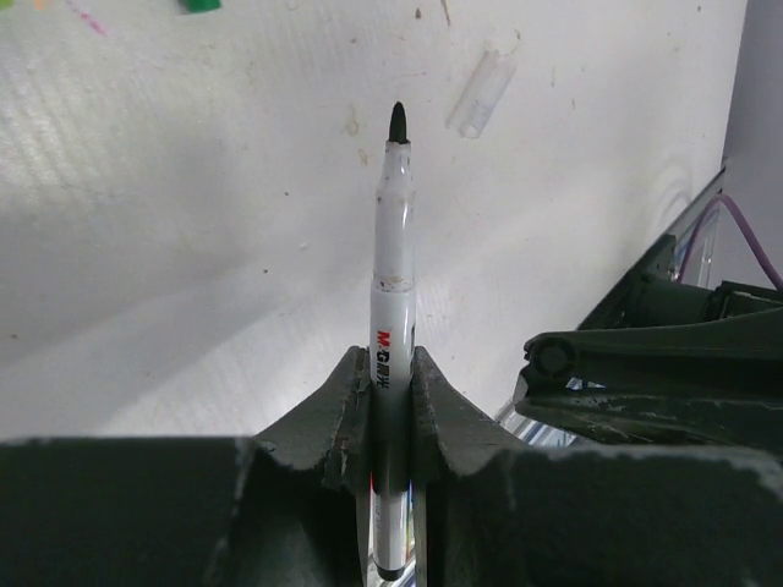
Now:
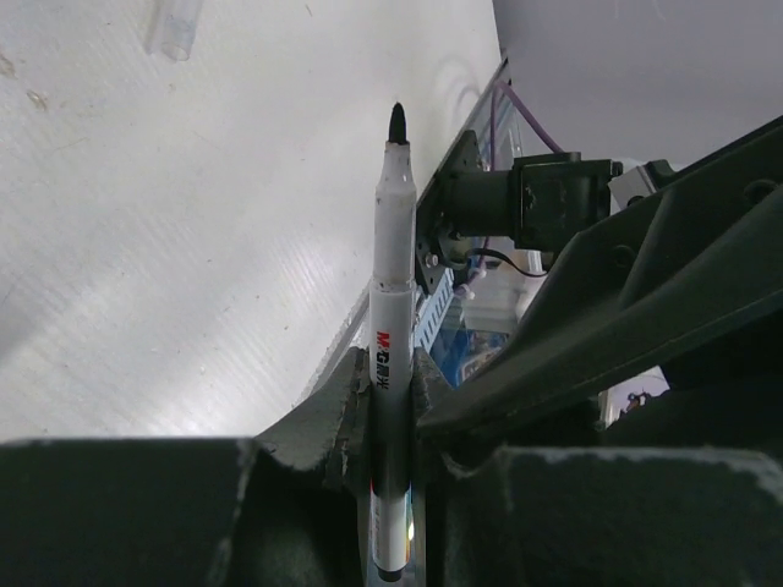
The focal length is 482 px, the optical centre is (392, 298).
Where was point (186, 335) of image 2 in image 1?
hidden
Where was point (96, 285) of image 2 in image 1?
[347, 319]
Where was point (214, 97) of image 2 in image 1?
[480, 172]
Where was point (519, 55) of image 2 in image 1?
[738, 165]
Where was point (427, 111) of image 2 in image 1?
[640, 210]
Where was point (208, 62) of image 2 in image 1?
[485, 141]
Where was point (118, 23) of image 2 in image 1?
[435, 101]
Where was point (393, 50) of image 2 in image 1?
[629, 148]
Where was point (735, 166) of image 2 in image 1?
moved
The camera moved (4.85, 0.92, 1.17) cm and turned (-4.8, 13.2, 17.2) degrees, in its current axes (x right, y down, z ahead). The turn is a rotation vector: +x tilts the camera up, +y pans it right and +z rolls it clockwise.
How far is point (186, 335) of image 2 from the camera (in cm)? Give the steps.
Match in image 1: hidden, so can't triangulate
Estimated depth ≈ 21.3 cm
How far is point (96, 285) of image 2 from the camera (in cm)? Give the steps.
Match in image 1: (347, 319)
Lens distortion: small
Without the rotation = (347, 319) rotated by (4.8, -13.2, -17.2) degrees = (235, 309)
Parallax in x = 235 - 96 = 139 px
Pixels from centre = 235 - 392 = -157 px
Depth = (focal length · move right - pixels from centre · move ahead) / parallax = (482 · 4.85 - (-157) · 1.17) / 139 = (2337.7 - (-183.69)) / 139 = 2521.39 / 139 = 18.1 cm
